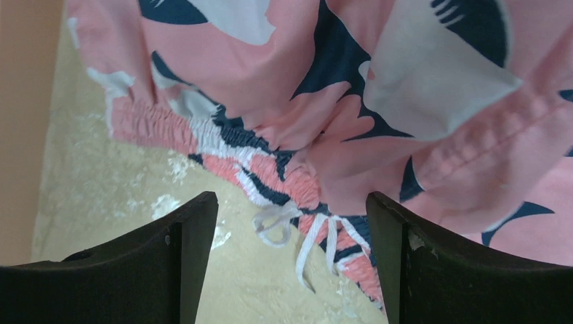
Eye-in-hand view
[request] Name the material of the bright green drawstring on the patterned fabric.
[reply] The drawstring is white, not bright green; its material is unclear.
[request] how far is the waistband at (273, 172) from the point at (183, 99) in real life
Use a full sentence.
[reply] A straight line from the point at (183, 99) to the waistband at (273, 172) would be 6.6 cm long.
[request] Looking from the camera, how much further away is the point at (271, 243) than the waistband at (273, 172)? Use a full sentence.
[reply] Subtracting the depth of the waistband at (273, 172) from that of the point at (271, 243) gives 4.4 cm.
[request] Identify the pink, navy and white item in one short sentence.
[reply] It is a patterned fabric garment with a gathered elastic band and a drawstring.
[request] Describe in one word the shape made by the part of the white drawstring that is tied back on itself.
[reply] Loop
